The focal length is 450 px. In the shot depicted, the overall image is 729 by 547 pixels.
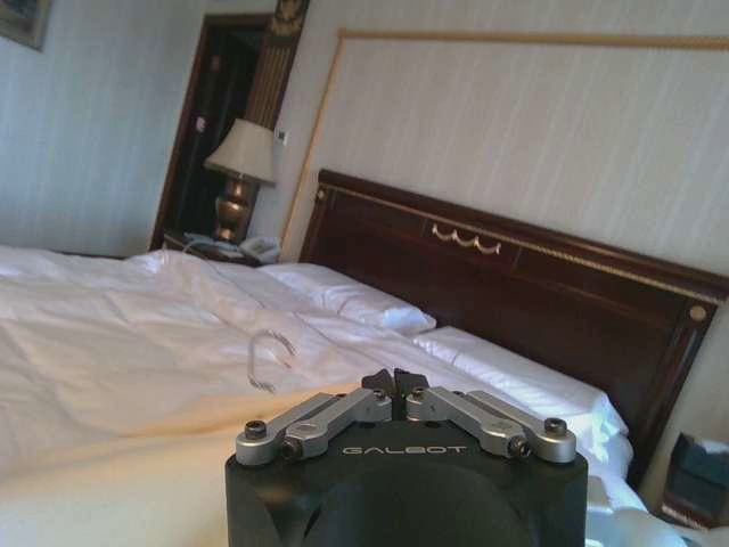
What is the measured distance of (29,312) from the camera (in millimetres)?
1018

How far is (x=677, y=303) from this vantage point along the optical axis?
5.100ft

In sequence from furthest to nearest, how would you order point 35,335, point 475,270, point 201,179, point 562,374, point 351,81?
point 201,179 > point 351,81 > point 475,270 > point 562,374 > point 35,335

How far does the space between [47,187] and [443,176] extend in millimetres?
2737

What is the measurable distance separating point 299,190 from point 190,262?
1.164m

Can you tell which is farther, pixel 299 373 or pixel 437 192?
pixel 437 192

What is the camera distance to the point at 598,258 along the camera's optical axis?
169.7cm

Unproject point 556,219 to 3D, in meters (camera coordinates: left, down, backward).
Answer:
(-0.786, -0.249, -1.856)

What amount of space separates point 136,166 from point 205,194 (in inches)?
21.54

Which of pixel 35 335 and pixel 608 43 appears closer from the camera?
pixel 35 335

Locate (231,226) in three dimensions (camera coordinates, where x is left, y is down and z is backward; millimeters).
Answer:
(825, -326, -2742)

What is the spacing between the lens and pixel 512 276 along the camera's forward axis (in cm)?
189.8

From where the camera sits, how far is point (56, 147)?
303.8cm

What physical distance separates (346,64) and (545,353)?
6.281 ft

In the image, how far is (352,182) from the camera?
2408mm

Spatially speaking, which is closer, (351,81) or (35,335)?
(35,335)

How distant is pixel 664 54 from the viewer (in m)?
1.669

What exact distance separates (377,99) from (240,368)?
1849 millimetres

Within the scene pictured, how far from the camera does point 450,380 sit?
4.004 ft

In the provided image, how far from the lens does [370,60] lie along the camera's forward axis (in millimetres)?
2479

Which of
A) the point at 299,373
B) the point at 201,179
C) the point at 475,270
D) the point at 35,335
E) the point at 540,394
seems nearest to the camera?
the point at 35,335

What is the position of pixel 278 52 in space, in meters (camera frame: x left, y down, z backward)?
(0.574, -1.473, -2.902)

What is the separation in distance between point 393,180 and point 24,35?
8.111ft
